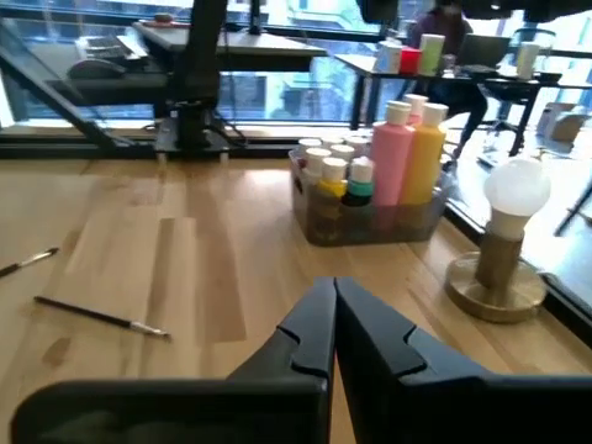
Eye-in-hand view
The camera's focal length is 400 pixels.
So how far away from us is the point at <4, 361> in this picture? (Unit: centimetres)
It's 31.4 cm away.
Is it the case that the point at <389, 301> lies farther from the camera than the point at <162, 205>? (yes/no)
No.
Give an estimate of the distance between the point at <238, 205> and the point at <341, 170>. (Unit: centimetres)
~18.1 cm
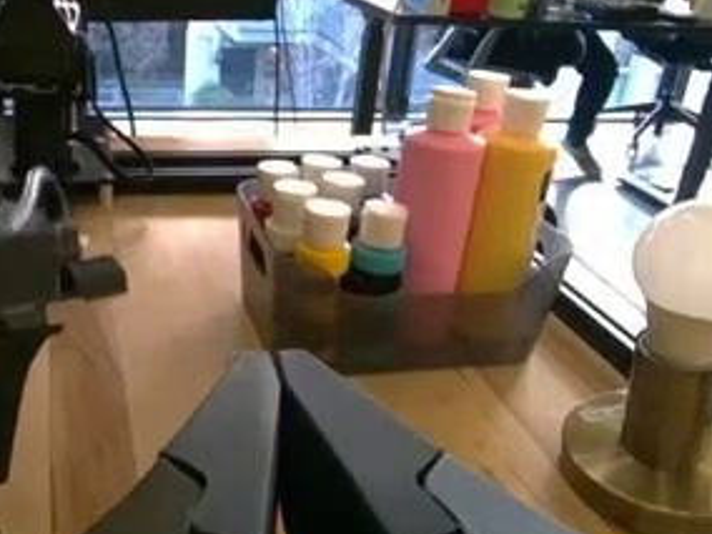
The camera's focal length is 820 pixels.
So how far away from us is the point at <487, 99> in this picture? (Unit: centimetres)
It's 52.6 cm away.
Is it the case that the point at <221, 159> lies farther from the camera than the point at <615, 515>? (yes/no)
Yes.
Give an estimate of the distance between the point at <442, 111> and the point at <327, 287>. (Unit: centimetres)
~12.6 cm
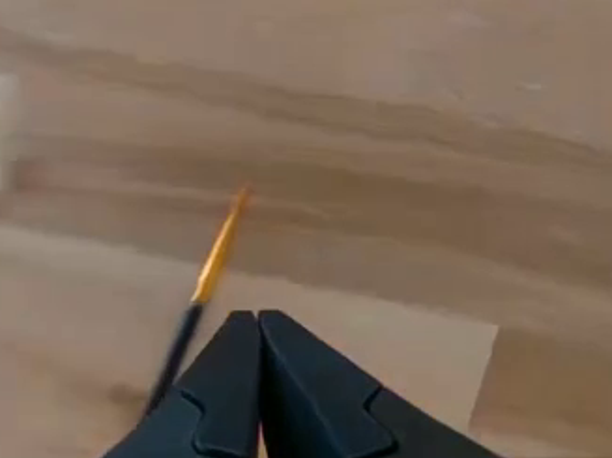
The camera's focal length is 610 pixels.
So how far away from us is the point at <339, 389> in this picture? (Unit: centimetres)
It's 7.5 cm away.
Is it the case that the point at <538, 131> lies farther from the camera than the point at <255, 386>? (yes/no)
Yes.
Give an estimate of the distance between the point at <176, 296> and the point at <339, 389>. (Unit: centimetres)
~10.5 cm
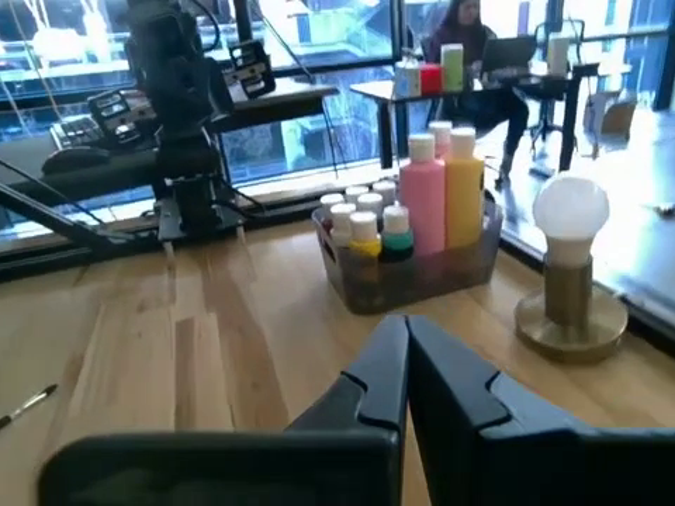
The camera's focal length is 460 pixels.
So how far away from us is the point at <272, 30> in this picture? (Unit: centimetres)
It's 332.5 cm away.
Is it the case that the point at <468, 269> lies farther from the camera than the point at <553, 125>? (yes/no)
No.
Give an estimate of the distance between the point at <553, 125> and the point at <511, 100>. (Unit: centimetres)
~93.3 cm
